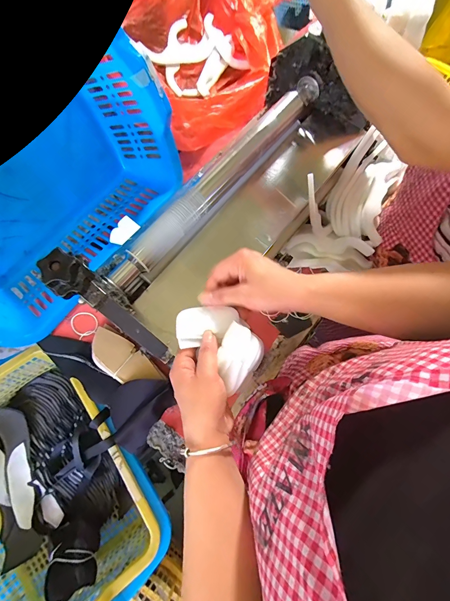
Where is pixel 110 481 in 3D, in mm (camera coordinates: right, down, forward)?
(-252, 397, 640)

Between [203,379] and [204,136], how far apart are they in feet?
1.858

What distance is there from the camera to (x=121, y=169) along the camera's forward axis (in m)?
0.702

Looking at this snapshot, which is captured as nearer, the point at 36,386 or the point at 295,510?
the point at 295,510

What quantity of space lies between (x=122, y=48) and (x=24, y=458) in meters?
0.816

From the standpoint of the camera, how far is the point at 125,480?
56.9 centimetres

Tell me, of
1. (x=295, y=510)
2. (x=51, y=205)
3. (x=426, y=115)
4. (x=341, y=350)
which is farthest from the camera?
(x=51, y=205)

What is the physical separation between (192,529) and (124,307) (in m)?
0.237

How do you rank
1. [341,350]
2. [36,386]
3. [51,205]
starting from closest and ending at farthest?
[341,350] < [51,205] < [36,386]

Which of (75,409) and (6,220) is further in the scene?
(75,409)

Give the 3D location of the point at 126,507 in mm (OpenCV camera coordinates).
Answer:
(-224, 473, 665)

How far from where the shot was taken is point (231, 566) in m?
0.246

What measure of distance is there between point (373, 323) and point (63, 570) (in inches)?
27.61

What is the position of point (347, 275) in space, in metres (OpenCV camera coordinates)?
(0.130, -0.026, 0.311)

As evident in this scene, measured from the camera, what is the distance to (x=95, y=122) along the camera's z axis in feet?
2.075

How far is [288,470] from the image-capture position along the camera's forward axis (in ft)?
0.725

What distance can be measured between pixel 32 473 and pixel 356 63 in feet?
2.940

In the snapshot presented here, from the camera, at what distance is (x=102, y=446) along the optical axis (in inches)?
23.13

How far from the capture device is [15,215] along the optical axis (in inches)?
23.17

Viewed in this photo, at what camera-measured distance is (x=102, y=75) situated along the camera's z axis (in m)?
0.541

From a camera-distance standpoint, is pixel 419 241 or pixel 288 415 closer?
pixel 288 415

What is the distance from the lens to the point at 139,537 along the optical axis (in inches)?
24.52

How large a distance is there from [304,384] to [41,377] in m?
0.656
